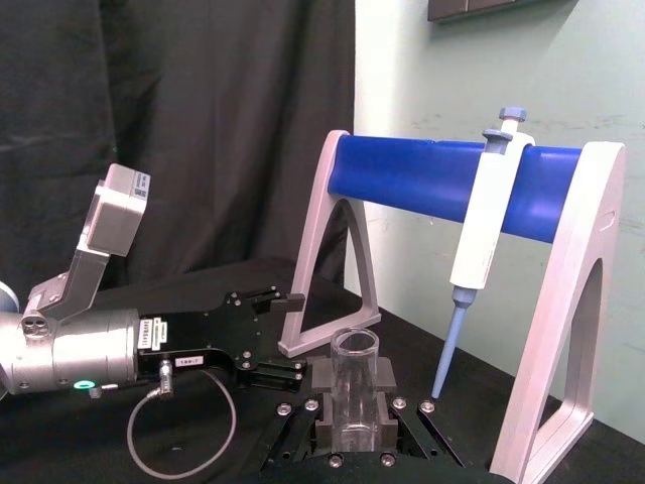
Does the test tube fall at a range of less than 7.1 centimetres from the camera? (yes/no)
No

